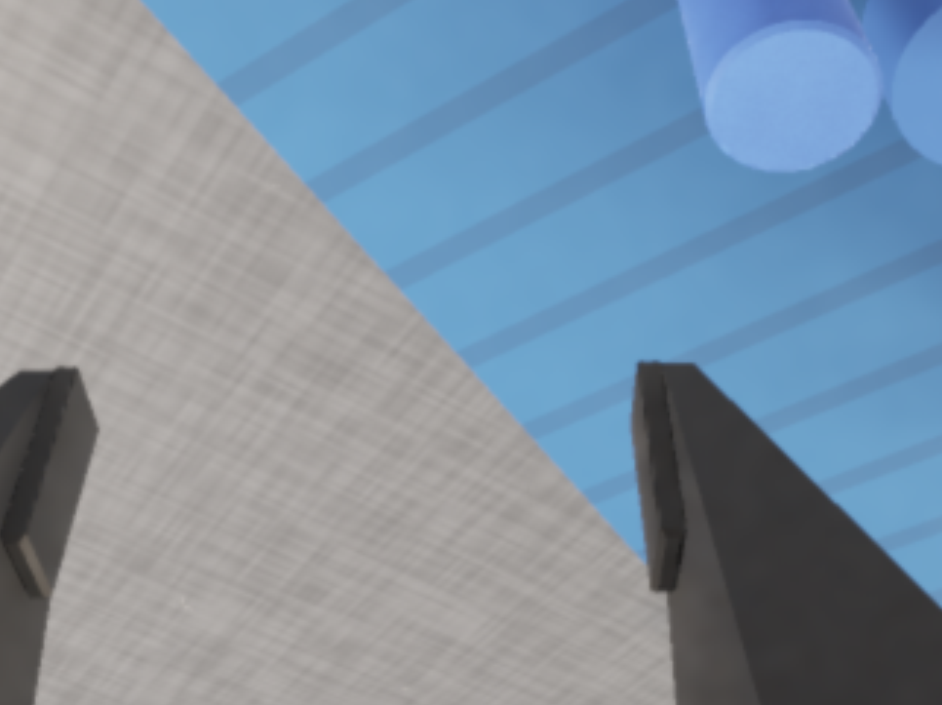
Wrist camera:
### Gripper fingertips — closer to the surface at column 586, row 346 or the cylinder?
the cylinder

